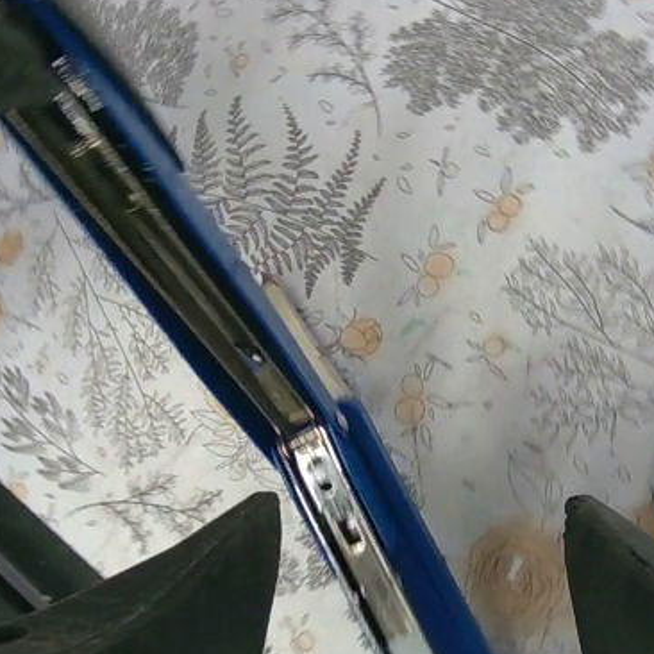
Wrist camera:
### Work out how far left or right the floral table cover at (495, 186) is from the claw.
Roughly 2.9 cm to the right.

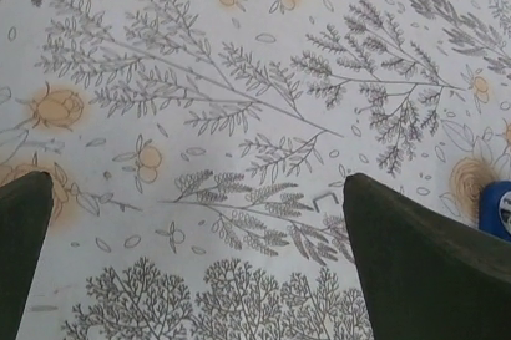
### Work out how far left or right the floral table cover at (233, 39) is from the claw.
Roughly 1.8 cm to the right.

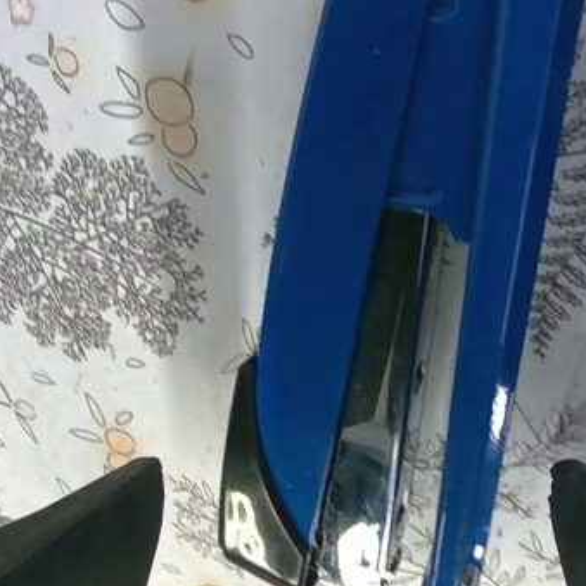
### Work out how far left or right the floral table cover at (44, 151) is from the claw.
Roughly 7.2 cm to the left.

